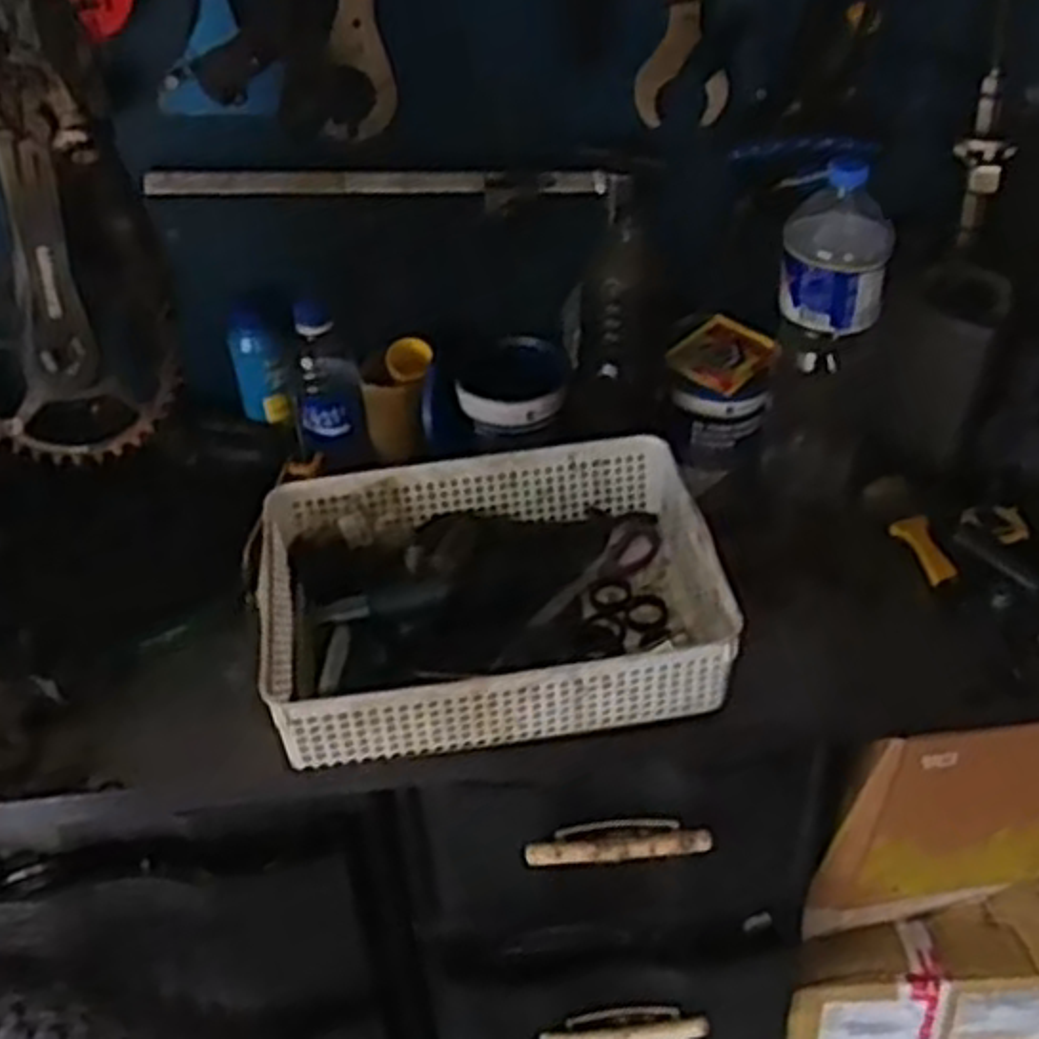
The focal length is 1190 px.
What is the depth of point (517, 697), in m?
0.87
